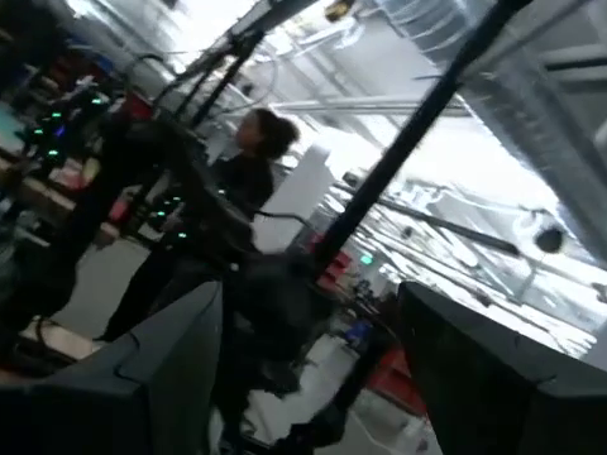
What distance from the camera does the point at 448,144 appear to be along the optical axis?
4.153 meters

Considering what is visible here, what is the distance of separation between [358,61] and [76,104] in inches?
122.56

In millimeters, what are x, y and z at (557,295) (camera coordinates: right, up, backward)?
(2515, -675, -4210)

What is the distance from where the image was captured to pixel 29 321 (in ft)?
1.953

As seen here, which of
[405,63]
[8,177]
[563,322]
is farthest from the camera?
[563,322]

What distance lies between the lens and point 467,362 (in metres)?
0.077

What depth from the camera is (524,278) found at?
444.1cm

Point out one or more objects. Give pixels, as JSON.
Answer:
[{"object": "person", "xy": [251, 166]}]

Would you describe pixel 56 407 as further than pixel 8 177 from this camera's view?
No

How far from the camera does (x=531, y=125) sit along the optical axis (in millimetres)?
3039

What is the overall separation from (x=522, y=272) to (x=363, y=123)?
2375 mm

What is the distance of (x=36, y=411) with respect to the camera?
33 millimetres

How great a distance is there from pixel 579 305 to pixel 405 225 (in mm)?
1884

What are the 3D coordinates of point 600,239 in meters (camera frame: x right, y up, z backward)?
(2.424, -0.100, -3.490)

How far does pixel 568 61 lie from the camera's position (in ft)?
9.935

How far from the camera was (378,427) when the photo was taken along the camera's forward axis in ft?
14.083

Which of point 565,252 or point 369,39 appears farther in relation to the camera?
point 565,252

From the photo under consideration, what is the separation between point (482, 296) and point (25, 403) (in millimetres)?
5133
